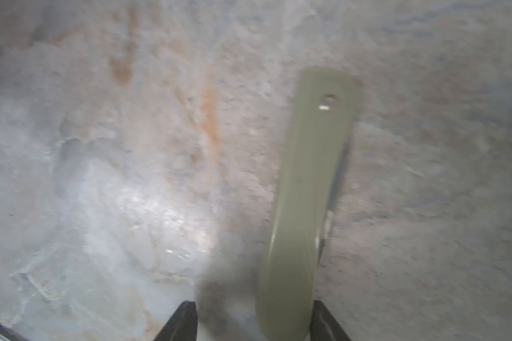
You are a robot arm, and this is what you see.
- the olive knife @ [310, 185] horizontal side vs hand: Right
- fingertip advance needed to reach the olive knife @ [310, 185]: 15 millimetres
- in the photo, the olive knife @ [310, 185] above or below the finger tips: Above
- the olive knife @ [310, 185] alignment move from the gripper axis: 22 millimetres to the right, 47 millimetres up
